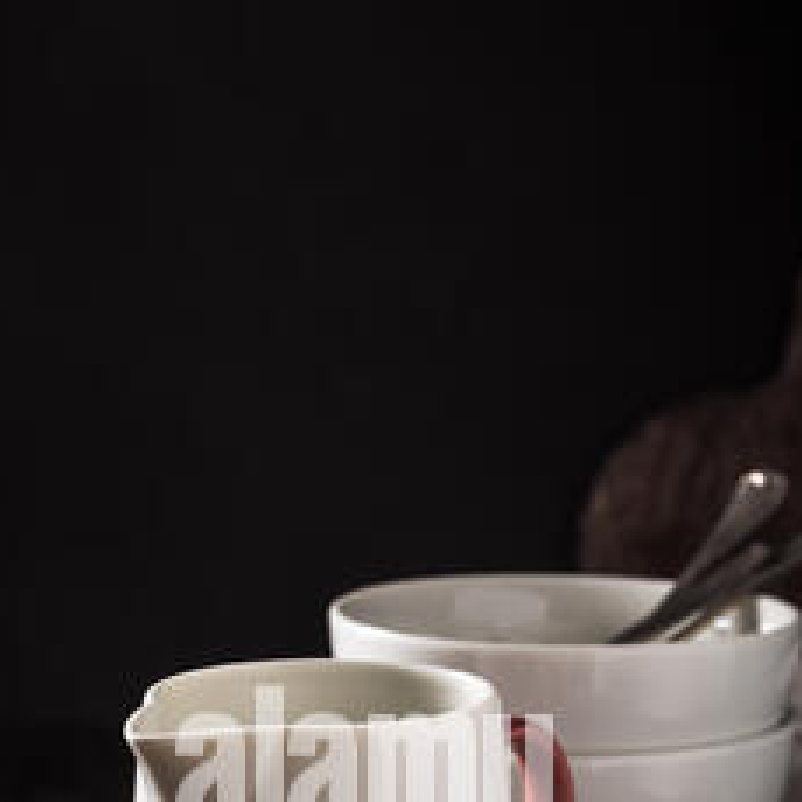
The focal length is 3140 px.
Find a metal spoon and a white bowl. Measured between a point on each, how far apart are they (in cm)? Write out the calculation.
Metal spoon: at (712, 551), depth ≈ 99.5 cm
White bowl: at (579, 656), depth ≈ 92.1 cm
Offset in the image plane ≈ 6.0 cm
Depth offset = 99.5 − 92.1 = 7.4 cm
Straight-line distance = √(offset in the image plane² + depth offset²) = √(6.0² + 7.4²) = 9.5 cm
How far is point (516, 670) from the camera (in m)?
0.923
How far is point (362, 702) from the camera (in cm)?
84.4
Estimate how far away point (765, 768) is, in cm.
95.4
